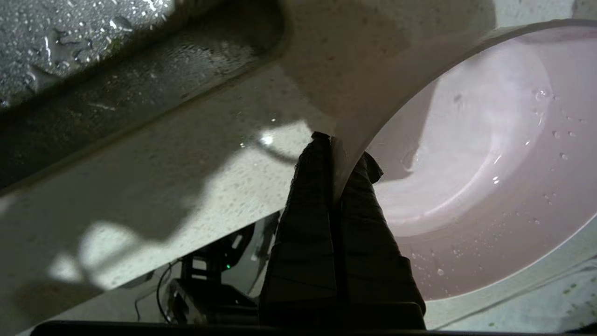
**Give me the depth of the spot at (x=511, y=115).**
15.4 centimeters

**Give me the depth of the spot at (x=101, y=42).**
32.1 centimeters

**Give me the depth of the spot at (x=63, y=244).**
21.6 centimeters

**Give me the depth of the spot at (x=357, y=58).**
19.5 centimeters

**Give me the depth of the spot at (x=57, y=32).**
30.9 centimeters

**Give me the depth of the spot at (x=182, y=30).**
32.6 centimeters

